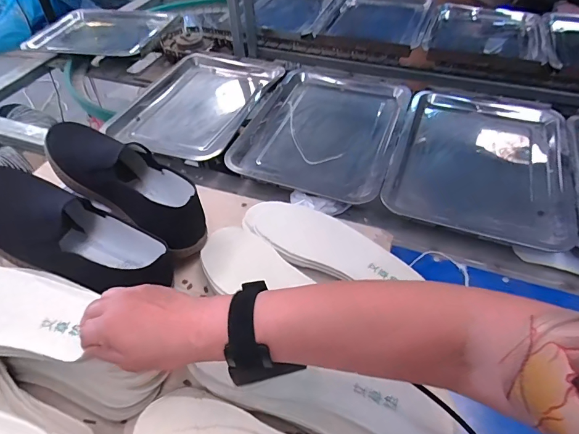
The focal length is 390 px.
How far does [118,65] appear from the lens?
1.035 m

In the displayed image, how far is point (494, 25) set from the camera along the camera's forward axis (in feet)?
3.771

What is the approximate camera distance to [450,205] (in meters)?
0.659

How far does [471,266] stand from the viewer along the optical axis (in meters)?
0.567

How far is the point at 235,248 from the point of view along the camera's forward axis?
52.4 cm

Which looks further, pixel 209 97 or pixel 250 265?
pixel 209 97

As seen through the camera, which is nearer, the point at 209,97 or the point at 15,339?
the point at 15,339

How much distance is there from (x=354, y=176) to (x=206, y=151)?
274mm

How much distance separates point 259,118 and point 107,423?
0.551 m

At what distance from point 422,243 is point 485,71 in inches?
20.88

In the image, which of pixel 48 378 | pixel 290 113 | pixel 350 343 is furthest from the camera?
pixel 290 113

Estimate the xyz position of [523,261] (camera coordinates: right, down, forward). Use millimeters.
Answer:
(341, 65, 567)

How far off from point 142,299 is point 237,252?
0.205m

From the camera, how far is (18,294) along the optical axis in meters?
0.400

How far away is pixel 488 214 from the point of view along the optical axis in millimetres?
596

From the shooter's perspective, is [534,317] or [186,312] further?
[186,312]

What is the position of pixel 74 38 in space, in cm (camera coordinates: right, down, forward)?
(-63.2, -52.4, 114.0)

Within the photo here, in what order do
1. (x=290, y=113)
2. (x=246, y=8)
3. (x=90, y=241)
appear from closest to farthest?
1. (x=90, y=241)
2. (x=290, y=113)
3. (x=246, y=8)

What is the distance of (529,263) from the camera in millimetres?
565

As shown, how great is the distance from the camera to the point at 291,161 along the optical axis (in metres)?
0.689

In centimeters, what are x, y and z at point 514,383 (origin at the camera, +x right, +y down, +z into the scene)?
(12.5, 9.3, 21.6)

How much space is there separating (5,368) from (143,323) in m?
0.220

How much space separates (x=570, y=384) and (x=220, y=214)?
48.7 centimetres
